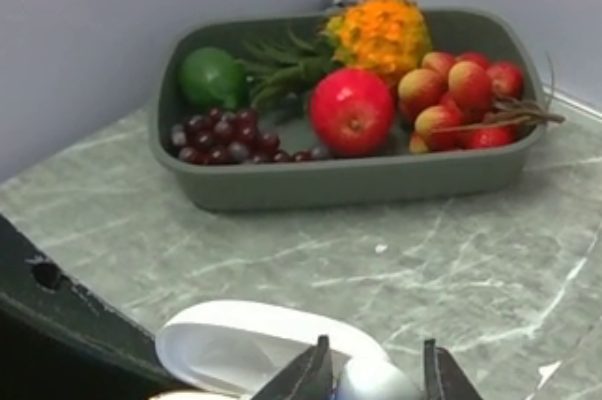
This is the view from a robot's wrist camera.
**Question:** the white charging case at (227, 348) less than 7.8 centimeters from the end effector fingertips
(Y/N)
**Answer:** Y

